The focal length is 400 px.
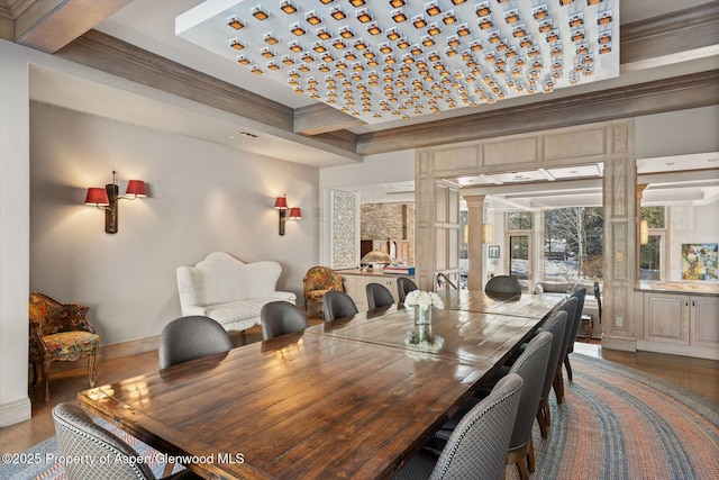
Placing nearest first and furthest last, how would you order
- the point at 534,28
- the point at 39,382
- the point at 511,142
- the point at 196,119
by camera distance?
1. the point at 534,28
2. the point at 39,382
3. the point at 196,119
4. the point at 511,142

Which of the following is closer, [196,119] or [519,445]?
[519,445]

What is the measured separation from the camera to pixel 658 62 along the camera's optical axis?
3.21 meters

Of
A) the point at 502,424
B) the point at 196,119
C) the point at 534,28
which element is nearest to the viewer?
the point at 502,424

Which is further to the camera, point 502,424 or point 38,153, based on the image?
point 38,153

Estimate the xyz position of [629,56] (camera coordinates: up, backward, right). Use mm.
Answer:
(1452, -3191, 2142)

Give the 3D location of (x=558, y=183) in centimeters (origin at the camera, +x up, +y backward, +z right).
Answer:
(101, -725, 359)

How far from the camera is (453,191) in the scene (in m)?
6.59

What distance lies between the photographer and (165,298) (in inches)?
192

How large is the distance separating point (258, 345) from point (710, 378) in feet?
13.7

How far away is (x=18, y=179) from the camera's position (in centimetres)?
288

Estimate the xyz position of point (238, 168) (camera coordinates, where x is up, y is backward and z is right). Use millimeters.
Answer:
(1028, -5754, -1726)

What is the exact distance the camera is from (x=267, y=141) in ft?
17.2

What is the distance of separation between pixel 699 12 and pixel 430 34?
85.6 inches

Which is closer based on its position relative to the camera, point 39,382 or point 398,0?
point 398,0

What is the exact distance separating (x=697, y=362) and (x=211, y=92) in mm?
5845

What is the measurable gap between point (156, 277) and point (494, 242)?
9.78 meters

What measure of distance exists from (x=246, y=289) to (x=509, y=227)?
8844mm

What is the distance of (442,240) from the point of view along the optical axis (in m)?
6.27

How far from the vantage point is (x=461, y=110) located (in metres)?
5.16

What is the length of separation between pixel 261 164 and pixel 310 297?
217cm

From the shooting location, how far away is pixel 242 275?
5.53 metres

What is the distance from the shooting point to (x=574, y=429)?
2.70 meters
